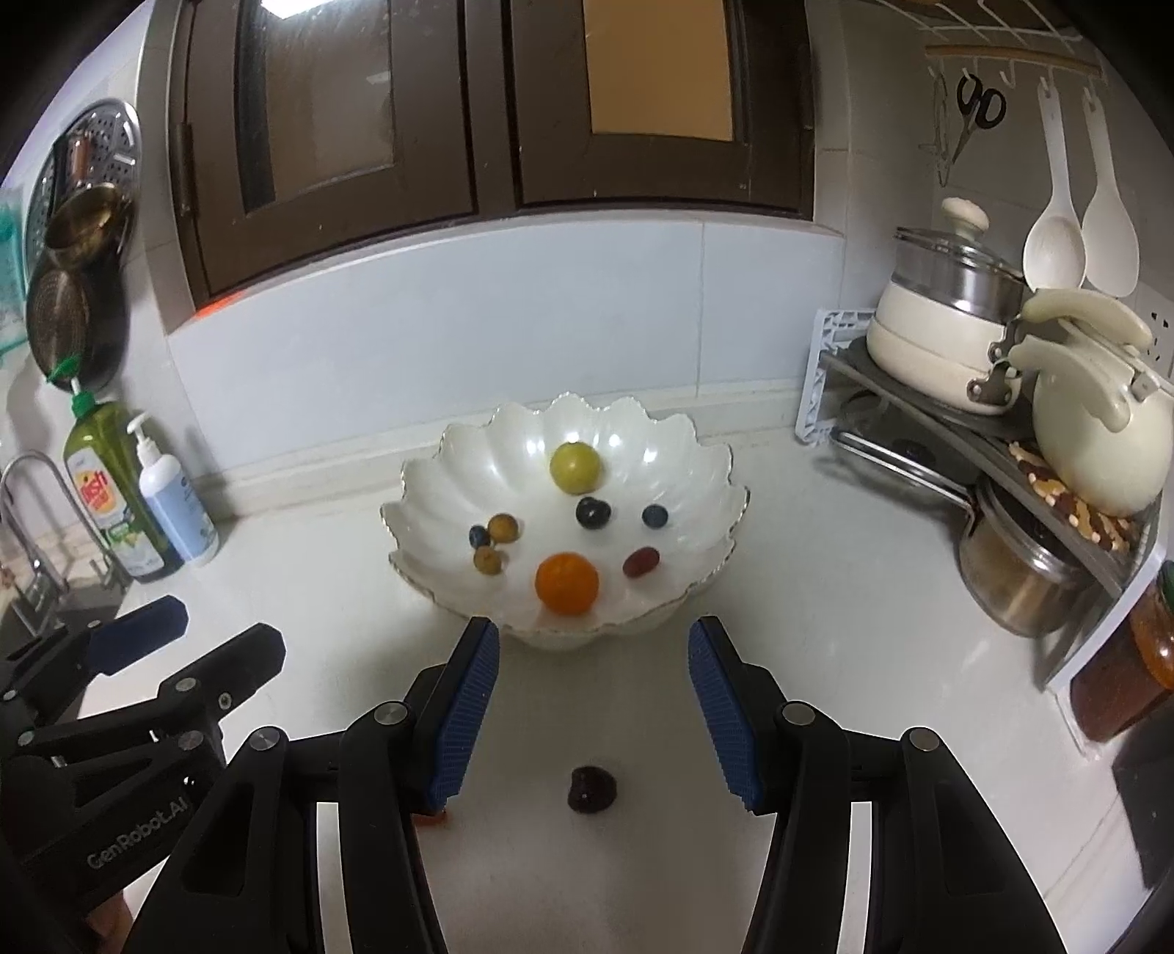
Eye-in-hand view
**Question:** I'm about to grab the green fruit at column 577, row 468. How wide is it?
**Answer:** about 0.048 m

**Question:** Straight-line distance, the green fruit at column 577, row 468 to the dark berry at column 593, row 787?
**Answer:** about 0.271 m

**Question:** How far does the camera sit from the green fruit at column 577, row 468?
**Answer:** about 0.408 m

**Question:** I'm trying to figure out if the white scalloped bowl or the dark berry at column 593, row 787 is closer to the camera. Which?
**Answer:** the dark berry

